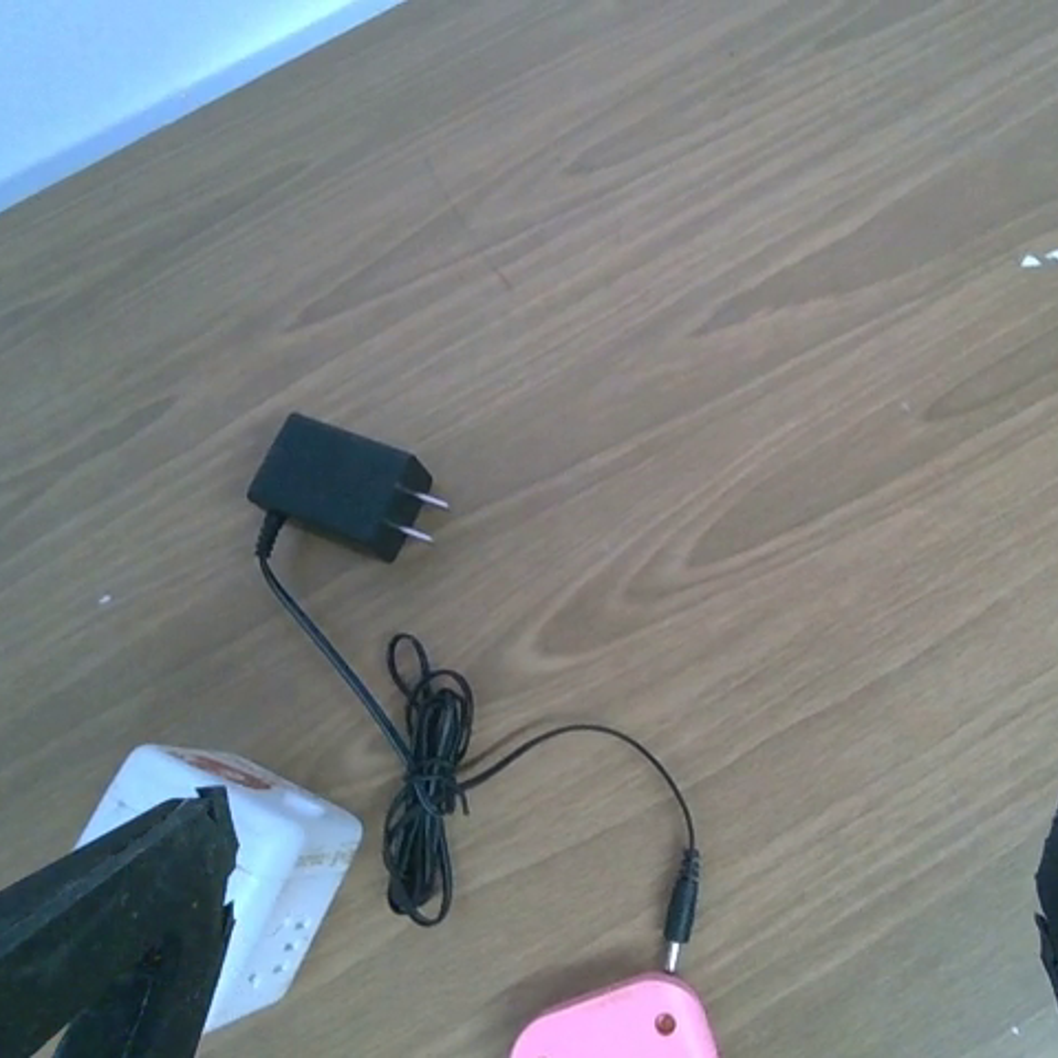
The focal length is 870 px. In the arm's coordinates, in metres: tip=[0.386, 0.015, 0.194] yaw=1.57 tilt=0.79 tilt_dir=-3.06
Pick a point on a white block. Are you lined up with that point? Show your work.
White block: at (298, 838)
Spot straight below the gripper: (685, 844)
Gap right in the image ~ -0.101 m
Gap up in the image ~ 0.002 m
Image right, in the arm's axes = (cos(yaw), sin(yaw)) = (cos(1.57), sin(1.57)) = (0.001, 1.000)
Image up, in the arm's axes = (-sin(yaw), cos(yaw)) = (-1.000, 0.001)
Move = gap right * image right + gap up * image up = -0.101 * (0.001, 1.000) + 0.002 * (-1.000, 0.001) = (-0.002, -0.101) m
New position = tip + move = (0.386, 0.015) + (-0.002, -0.101) = (0.384, -0.086) m
Length of the move = sqrt((-0.002)**2 + (-0.101)**2) = 0.101 m
Lined up (within 0.02 m)? 0.101 >= 0.02, so no
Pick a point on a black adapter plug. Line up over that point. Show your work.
Black adapter plug: at (355, 490)
Spot straight below the gripper: (685, 844)
Gap right in the image ~ -0.104 m
Gap up in the image ~ 0.111 m
Image right, in the arm's axes = (cos(yaw), sin(yaw)) = (cos(1.57), sin(1.57)) = (0.001, 1.000)
Image up, in the arm's axes = (-sin(yaw), cos(yaw)) = (-1.000, 0.001)
Move = gap right * image right + gap up * image up = -0.104 * (0.001, 1.000) + 0.111 * (-1.000, 0.001) = (-0.111, -0.104) m
New position = tip + move = (0.386, 0.015) + (-0.111, -0.104) = (0.275, -0.089) m
Length of the move = sqrt((-0.111)**2 + (-0.104)**2) = 0.152 m
Lined up before moving (within 0.02 m)? 0.152 >= 0.02, so no
